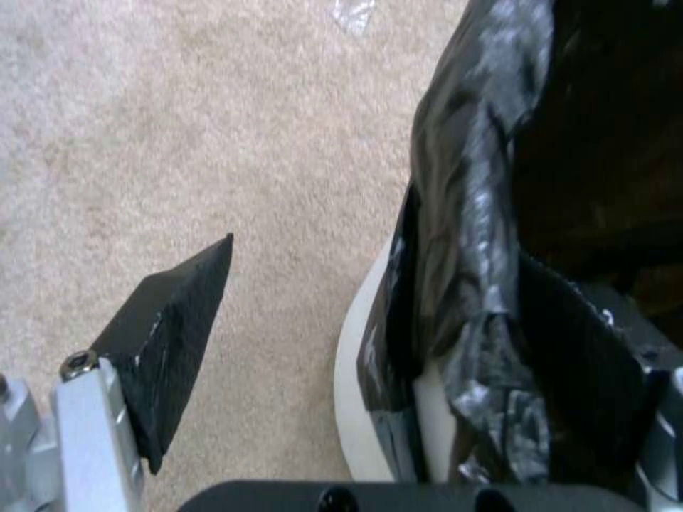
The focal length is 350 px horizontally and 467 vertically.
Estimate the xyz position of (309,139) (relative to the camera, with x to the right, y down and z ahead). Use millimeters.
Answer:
(-35, -94, 377)

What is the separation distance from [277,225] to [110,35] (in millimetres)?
228

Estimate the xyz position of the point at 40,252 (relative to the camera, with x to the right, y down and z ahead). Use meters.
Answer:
(-0.255, -0.001, 0.292)

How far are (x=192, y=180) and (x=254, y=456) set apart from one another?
0.660 feet

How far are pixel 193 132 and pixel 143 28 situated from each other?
0.354ft

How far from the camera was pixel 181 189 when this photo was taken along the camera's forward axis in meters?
0.333

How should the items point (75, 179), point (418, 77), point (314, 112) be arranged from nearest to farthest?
1. point (75, 179)
2. point (314, 112)
3. point (418, 77)

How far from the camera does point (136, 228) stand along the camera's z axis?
0.315 m

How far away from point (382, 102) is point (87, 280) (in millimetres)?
328

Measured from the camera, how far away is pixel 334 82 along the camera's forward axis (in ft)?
1.319

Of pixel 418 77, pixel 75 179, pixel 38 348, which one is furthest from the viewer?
pixel 418 77

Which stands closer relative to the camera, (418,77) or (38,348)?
(38,348)

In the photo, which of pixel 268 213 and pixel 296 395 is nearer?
pixel 296 395

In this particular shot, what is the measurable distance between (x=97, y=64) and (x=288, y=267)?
24.6 centimetres

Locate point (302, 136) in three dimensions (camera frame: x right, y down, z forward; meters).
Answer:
(-0.043, -0.096, 0.376)

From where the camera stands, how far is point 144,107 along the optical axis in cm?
34.6

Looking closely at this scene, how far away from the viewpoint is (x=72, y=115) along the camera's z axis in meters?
0.327

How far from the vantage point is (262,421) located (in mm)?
302

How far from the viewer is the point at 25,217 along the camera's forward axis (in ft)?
0.969

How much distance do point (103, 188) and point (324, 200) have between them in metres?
0.206

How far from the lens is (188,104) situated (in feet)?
1.170

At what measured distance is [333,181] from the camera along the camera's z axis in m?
0.372
